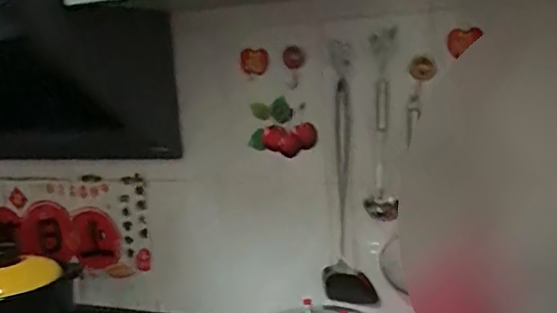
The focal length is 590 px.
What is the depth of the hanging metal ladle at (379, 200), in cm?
104.1
